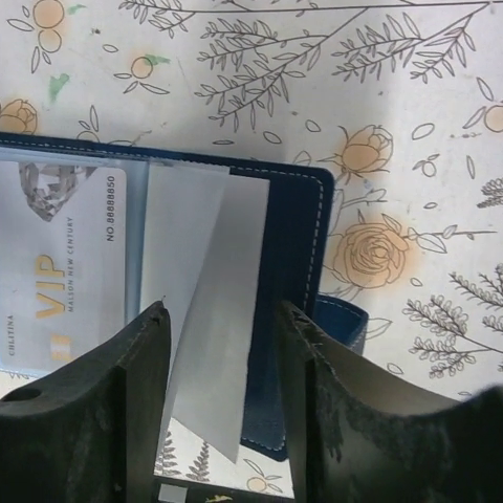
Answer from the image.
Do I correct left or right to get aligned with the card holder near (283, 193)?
right

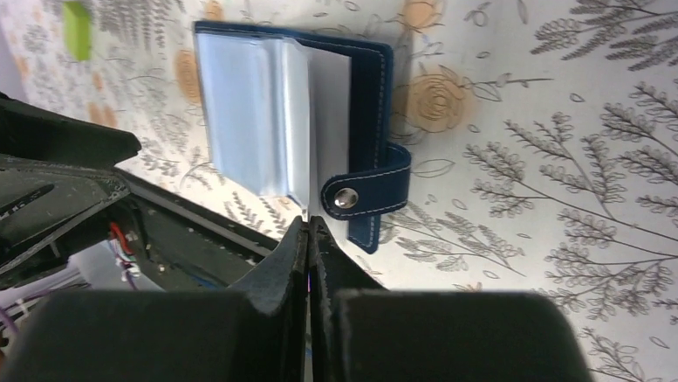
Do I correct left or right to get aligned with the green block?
left

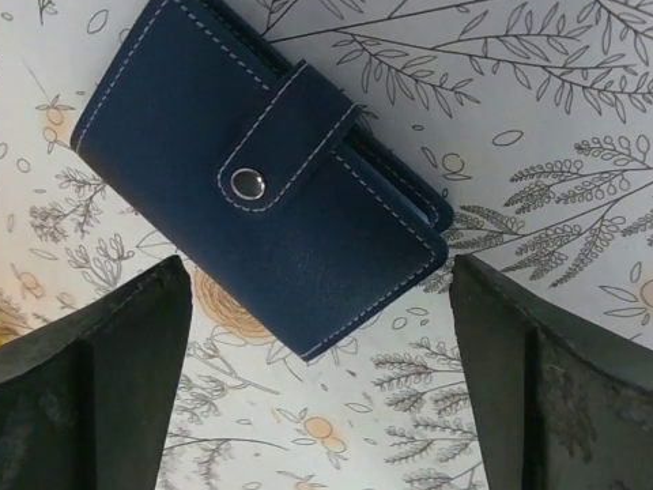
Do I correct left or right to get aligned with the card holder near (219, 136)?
left

